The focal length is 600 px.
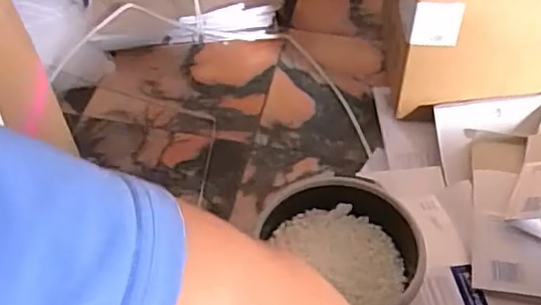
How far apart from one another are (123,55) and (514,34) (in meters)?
0.850

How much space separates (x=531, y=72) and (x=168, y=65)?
78.8cm

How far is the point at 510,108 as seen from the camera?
1.203 metres

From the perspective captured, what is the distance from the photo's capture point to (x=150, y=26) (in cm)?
138.3

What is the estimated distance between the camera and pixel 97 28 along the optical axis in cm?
132.1

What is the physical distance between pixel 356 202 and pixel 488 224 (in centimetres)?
30.2

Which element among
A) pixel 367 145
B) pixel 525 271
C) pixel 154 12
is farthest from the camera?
pixel 154 12

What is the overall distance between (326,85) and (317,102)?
2.43 inches

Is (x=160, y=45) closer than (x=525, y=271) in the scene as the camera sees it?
No

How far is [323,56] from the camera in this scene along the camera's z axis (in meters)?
1.469

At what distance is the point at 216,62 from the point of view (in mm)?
1419

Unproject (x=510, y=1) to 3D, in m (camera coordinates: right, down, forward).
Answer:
(0.422, -0.263, 1.076)

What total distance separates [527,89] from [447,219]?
0.332 m

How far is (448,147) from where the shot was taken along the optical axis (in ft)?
3.926

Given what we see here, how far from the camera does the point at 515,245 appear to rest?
1018 mm

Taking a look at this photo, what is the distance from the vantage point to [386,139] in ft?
4.154

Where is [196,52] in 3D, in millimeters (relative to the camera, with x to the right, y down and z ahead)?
(-171, -228, 1423)

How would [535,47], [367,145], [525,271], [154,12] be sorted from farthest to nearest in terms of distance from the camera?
[154,12] > [367,145] > [535,47] > [525,271]

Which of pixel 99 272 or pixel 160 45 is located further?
pixel 160 45

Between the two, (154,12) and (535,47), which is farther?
(154,12)

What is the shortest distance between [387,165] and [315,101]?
0.790 ft

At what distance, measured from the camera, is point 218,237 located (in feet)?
0.785

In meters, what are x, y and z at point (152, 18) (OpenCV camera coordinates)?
(-0.263, -0.295, 1.374)
